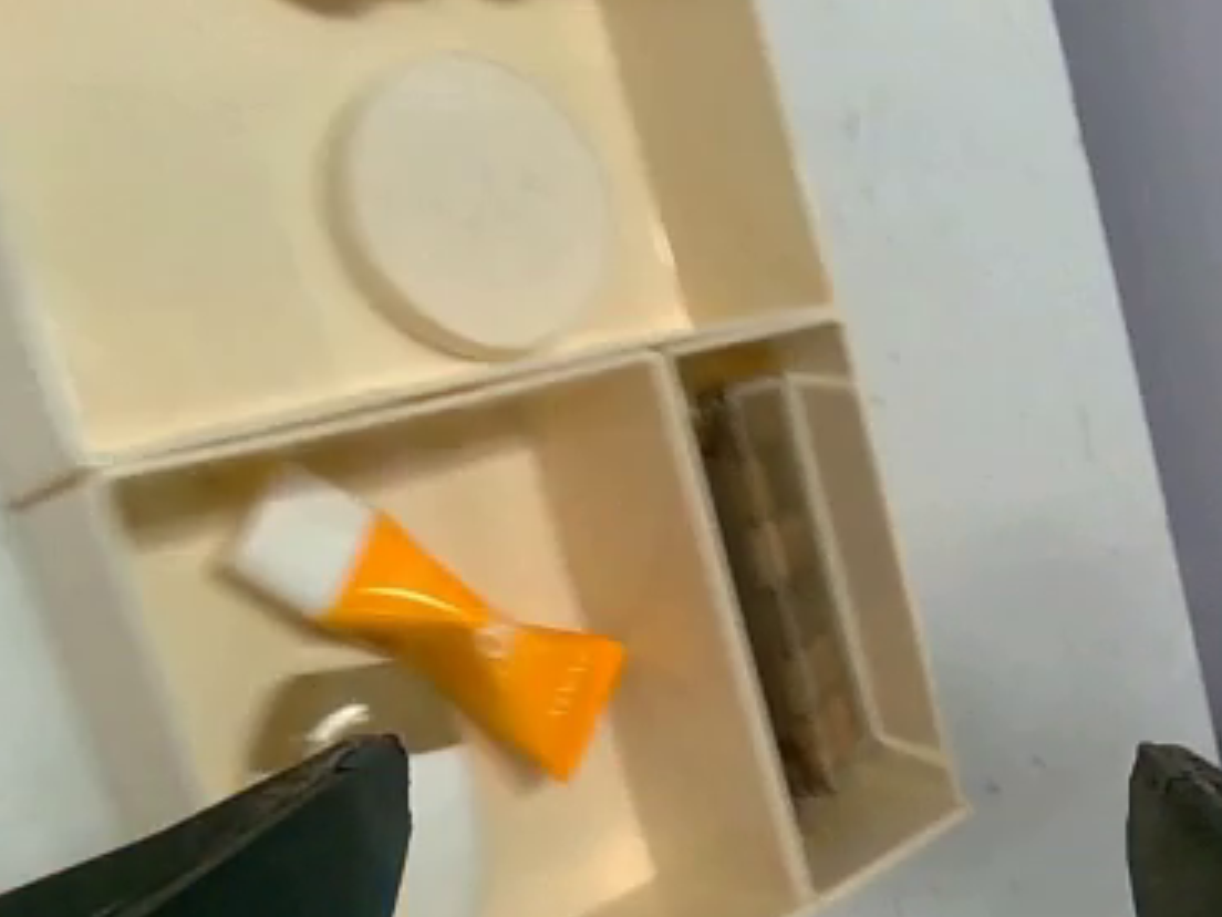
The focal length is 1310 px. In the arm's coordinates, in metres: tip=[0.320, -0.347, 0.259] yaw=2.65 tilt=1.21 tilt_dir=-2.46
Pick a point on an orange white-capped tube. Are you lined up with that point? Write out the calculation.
Orange white-capped tube: at (327, 556)
Where the gripper would land if lowered straight down: (94, 791)
Gap right in the picture: about 0.041 m
Gap up in the picture: about 0.061 m
Picture right, in the arm's axes = (cos(yaw), sin(yaw)) = (cos(2.65), sin(2.65)) = (-0.882, 0.472)
Picture up, in the arm's axes = (-sin(yaw), cos(yaw)) = (-0.472, -0.882)
Move = gap right * picture right + gap up * picture up = 0.041 * (-0.882, 0.472) + 0.061 * (-0.472, -0.882) = (-0.065, -0.034) m
New position = tip + move = (0.320, -0.347) + (-0.065, -0.034) = (0.255, -0.381) m
Length of the move = sqrt((-0.065)^2 + (-0.034)^2) = 0.073 m
Lined up (within 0.02 m)? 0.073 >= 0.02, so no
